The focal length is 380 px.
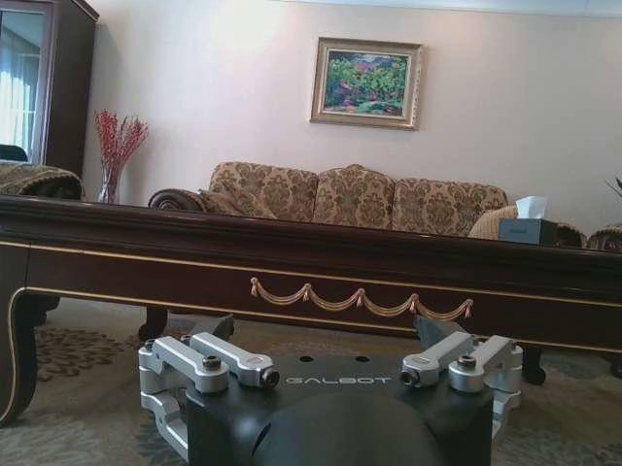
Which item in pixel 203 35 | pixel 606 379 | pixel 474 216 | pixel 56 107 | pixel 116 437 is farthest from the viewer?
pixel 203 35

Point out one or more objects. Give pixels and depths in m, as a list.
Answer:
- framed painting (365, 83): 2.841 m

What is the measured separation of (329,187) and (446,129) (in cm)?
101.6

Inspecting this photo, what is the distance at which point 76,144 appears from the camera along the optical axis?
2.882 meters

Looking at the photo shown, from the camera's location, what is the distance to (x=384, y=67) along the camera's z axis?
2828 mm

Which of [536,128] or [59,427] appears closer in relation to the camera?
[59,427]

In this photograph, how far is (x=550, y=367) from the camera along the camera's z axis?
1.649 meters

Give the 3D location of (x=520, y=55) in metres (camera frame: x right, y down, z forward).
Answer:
(1.578, -1.323, 2.773)

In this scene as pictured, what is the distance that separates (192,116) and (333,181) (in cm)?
124.7

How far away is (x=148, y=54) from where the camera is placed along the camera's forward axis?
2.959 meters

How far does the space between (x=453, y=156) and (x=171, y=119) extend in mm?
2161

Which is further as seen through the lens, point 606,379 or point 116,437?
point 606,379

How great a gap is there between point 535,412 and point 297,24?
9.404 feet

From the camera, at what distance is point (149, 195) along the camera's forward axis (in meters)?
2.948

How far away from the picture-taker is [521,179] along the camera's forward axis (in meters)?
2.757

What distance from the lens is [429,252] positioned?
74.3 centimetres

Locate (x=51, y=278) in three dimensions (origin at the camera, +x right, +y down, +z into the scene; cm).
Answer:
(-54.3, 9.2, 80.5)

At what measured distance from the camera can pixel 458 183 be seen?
254.2 cm
